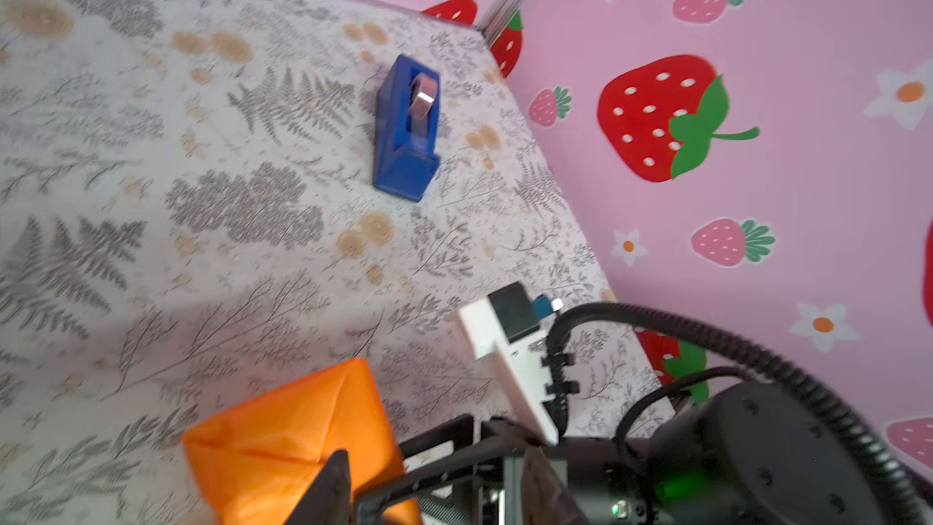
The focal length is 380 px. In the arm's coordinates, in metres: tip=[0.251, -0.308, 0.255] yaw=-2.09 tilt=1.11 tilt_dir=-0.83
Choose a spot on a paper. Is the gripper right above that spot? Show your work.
Paper: at (275, 442)
Where the gripper would land: (263, 485)
Gap right in the picture ≈ -0.020 m, after correcting for the viewing angle (in raw pixels, the point is right of the landing spot)
Gap up in the picture ≈ 0.014 m
Picture right, in the arm's axes = (cos(yaw), sin(yaw)) = (cos(-2.09), sin(-2.09)) = (-0.496, -0.868)
Picture up, in the arm's axes = (-sin(yaw), cos(yaw)) = (0.868, -0.496)
Move = gap right × picture right + gap up × picture up = -0.020 × (-0.496, -0.868) + 0.014 × (0.868, -0.496) = (0.022, 0.010) m
New position = tip + move = (0.251, -0.308) + (0.022, 0.010) = (0.273, -0.298) m
Length of the move = √(0.022² + 0.010²) = 0.024 m
Lined up (within 0.02 m)? 0.024 ≥ 0.02, so no
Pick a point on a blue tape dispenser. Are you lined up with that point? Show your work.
Blue tape dispenser: at (407, 131)
Where the gripper would land: (263, 485)
Gap right in the picture ≈ 0.067 m
Gap up in the picture ≈ 0.311 m
Picture right, in the arm's axes = (cos(yaw), sin(yaw)) = (cos(-2.09), sin(-2.09)) = (-0.496, -0.868)
Picture up, in the arm's axes = (-sin(yaw), cos(yaw)) = (0.868, -0.496)
Move = gap right × picture right + gap up × picture up = 0.067 × (-0.496, -0.868) + 0.311 × (0.868, -0.496) = (0.237, -0.212) m
New position = tip + move = (0.251, -0.308) + (0.237, -0.212) = (0.488, -0.520) m
Length of the move = √(0.237² + (-0.212)²) = 0.318 m
Lined up (within 0.02 m)? 0.318 ≥ 0.02, so no
